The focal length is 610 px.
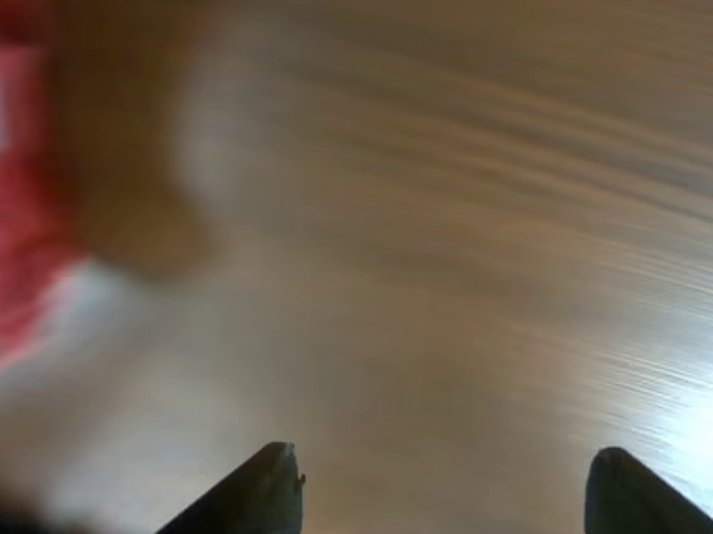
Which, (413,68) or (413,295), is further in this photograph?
(413,295)

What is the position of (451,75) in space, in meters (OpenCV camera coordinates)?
(0.038, -0.075, 0.235)

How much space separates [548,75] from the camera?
0.728 feet

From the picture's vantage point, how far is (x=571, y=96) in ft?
0.727

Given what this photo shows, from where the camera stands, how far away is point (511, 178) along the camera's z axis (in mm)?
242

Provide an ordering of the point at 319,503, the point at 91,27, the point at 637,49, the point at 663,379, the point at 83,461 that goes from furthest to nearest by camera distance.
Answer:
the point at 83,461 → the point at 319,503 → the point at 91,27 → the point at 663,379 → the point at 637,49

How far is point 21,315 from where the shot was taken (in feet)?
1.103

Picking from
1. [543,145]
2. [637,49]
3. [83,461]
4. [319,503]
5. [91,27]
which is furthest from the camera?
[83,461]

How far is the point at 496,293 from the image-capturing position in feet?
0.870

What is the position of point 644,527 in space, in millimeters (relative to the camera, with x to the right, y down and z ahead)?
(34, 31, 68)

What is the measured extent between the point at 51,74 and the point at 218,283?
0.122 m

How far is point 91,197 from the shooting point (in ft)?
1.049

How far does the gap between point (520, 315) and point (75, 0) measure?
0.779 ft

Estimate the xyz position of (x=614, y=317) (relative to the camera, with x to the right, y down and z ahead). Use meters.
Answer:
(0.111, 0.022, 0.250)

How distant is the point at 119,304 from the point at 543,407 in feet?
0.741

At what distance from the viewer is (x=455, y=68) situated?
9.18 inches

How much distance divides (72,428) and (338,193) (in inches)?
9.59

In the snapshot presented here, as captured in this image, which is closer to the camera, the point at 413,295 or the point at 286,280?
the point at 413,295

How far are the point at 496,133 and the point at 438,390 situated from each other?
0.129 metres

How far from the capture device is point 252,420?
345 mm

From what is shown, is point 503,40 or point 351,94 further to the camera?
point 351,94

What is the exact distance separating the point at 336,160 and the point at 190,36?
80mm

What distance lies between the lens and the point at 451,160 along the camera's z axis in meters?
0.248
